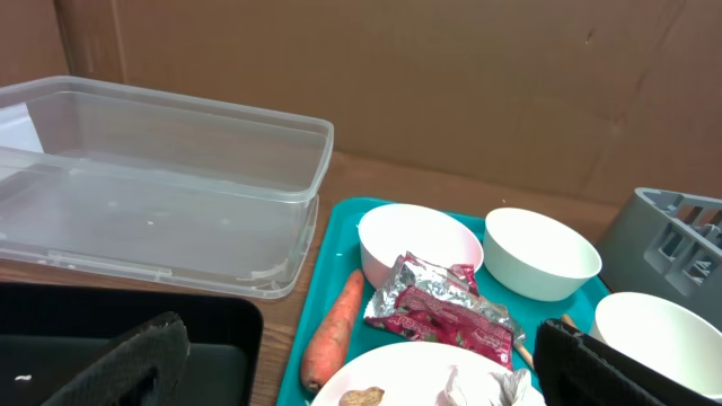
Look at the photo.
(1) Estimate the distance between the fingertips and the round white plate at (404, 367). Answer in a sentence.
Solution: The distance from the fingertips to the round white plate is 18.6 cm.
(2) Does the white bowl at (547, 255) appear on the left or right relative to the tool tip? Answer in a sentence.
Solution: With the gripper as reference, the white bowl at (547, 255) sits to the right.
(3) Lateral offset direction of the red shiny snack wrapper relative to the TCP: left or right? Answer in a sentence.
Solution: From the hand's current position, the red shiny snack wrapper is to the right.
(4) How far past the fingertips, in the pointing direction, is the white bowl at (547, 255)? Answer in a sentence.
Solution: Only counting the approach direction, the white bowl at (547, 255) is forward of the fingertip plane by 27.9 cm.
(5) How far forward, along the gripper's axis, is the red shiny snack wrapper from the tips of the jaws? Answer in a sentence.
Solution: Only counting the approach direction, the red shiny snack wrapper is forward of the fingertip plane by 13.9 cm.
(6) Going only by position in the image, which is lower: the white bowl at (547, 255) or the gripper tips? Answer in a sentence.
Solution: In the image, the gripper tips appear lower than the white bowl at (547, 255).
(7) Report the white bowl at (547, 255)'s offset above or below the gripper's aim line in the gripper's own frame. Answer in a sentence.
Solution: In the gripper frame, the vertical correction needed to align with the white bowl at (547, 255) is 16.5 cm down.
